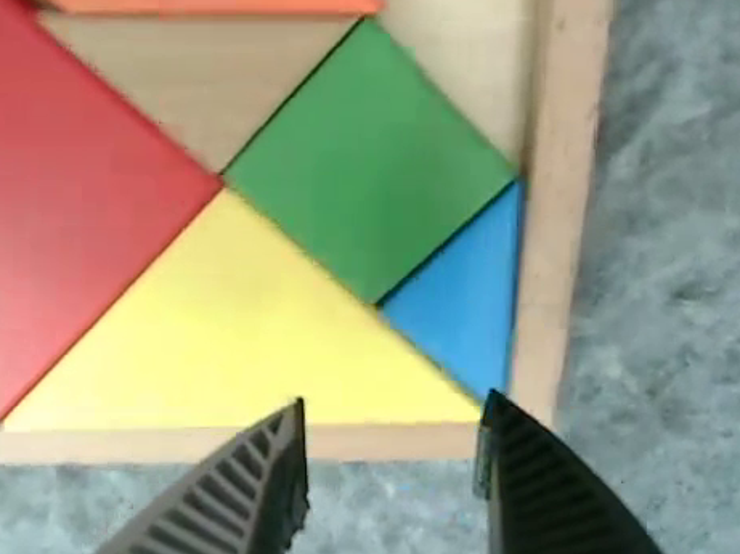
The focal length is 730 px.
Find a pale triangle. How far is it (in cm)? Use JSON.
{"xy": [209, 79], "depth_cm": 11.0}
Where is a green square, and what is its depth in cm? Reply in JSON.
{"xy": [366, 167], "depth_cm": 11.8}
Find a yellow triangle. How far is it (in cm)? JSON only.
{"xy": [142, 370], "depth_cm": 13.5}
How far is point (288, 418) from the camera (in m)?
0.117
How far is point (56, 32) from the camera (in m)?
0.105
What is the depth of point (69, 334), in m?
0.131
